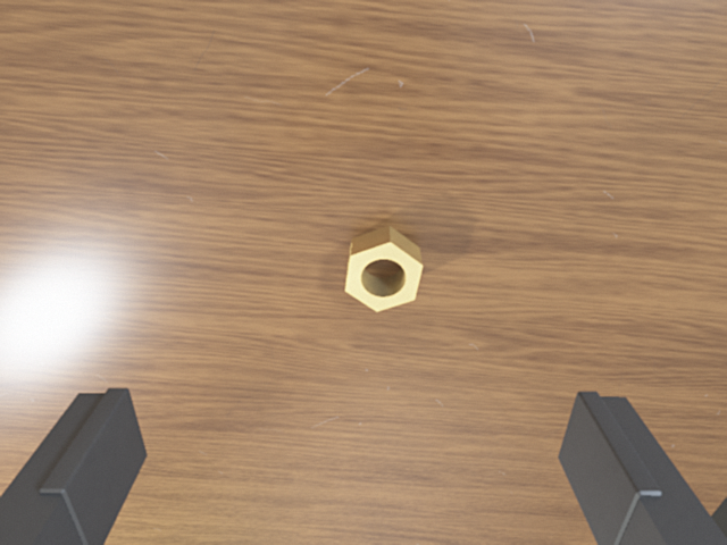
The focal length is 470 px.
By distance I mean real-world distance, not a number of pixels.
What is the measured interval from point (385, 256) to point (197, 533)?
28.0 centimetres

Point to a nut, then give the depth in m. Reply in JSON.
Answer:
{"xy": [385, 286], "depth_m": 0.225}

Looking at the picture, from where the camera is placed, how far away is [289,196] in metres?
0.211

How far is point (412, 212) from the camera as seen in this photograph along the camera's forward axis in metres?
0.214

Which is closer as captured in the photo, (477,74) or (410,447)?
(477,74)

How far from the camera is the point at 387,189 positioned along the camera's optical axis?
0.208m

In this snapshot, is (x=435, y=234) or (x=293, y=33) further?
(x=435, y=234)

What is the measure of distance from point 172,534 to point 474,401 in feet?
0.823

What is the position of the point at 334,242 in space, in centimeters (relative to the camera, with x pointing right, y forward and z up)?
(-1.4, 22.2, 1.4)

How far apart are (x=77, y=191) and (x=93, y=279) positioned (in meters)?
0.047

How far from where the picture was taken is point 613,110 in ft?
0.621

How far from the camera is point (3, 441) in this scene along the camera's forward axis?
0.983ft

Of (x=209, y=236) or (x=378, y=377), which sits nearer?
(x=209, y=236)

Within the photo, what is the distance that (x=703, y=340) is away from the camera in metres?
0.249

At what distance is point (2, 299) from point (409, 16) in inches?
9.39

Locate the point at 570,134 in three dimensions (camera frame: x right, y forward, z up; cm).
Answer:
(8.5, 19.5, 5.7)

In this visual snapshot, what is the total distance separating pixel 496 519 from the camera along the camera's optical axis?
0.336 m

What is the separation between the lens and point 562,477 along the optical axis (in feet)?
1.018
